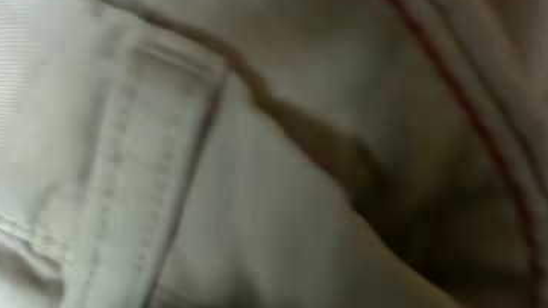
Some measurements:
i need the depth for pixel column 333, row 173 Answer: The camera is 0.088 meters from pixel column 333, row 173.
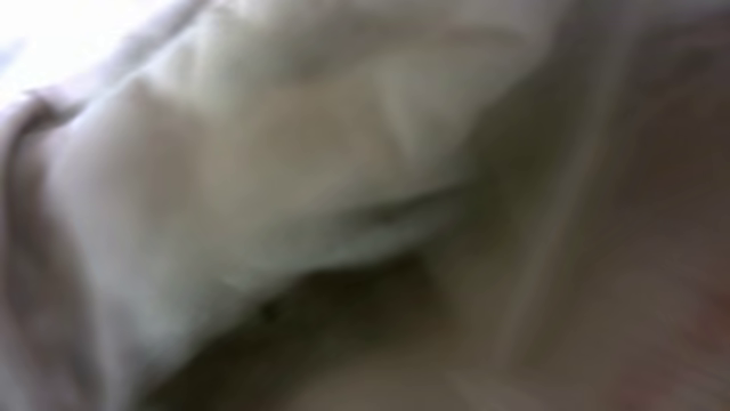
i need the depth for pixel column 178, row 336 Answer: The camera is 0.115 meters from pixel column 178, row 336.
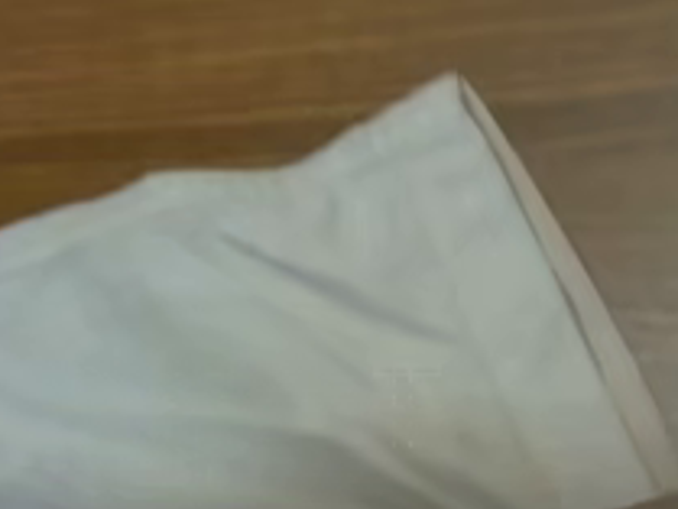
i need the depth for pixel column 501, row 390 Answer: The camera is 0.290 meters from pixel column 501, row 390.
